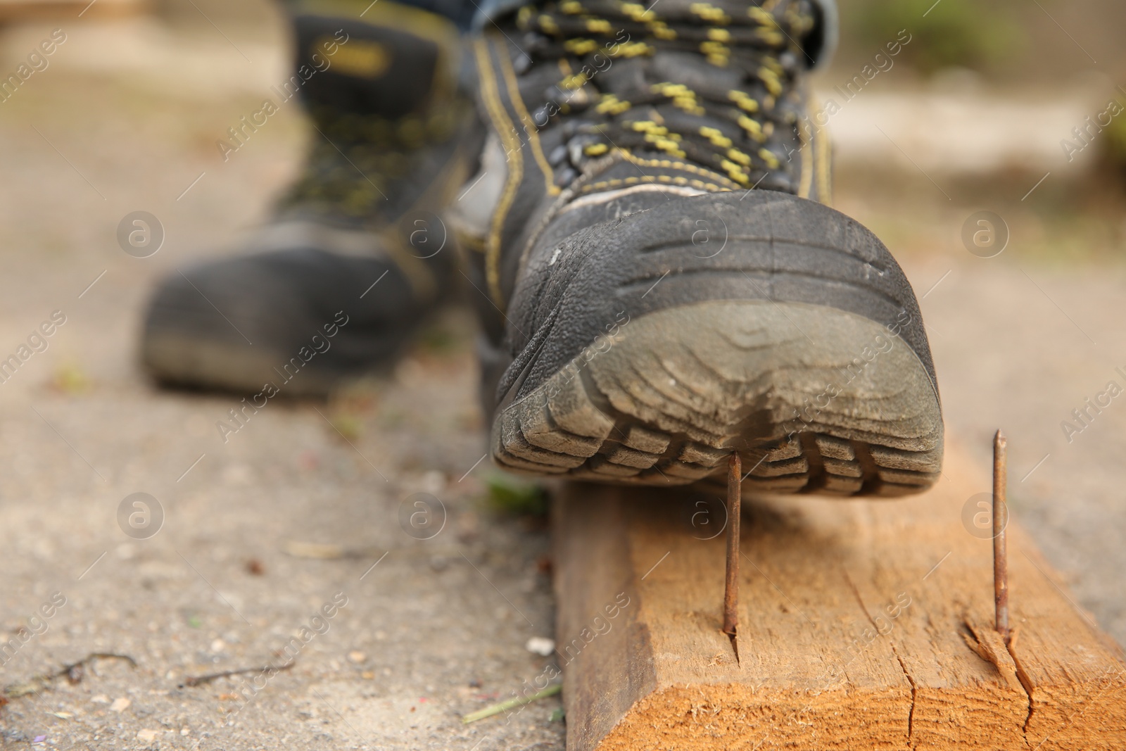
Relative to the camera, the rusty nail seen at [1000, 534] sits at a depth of 380 mm.
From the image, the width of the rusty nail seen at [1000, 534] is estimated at 3 mm.
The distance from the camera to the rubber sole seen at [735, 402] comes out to 339 mm.
